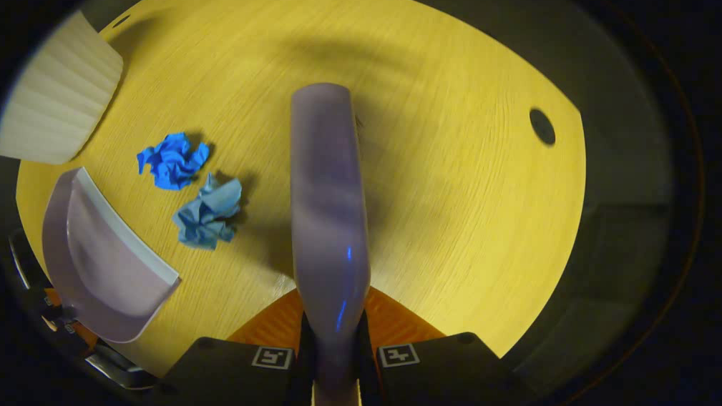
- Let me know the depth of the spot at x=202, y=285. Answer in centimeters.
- 13.9 cm or so.
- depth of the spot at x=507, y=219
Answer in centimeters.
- Maybe 17.9 cm.
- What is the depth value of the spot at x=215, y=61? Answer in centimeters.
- It's 12.6 cm away.
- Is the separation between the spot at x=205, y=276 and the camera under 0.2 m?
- Yes
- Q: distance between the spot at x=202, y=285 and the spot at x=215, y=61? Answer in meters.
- I'd say 0.215 m.
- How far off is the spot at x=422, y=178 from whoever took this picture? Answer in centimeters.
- It's about 16.1 cm away.
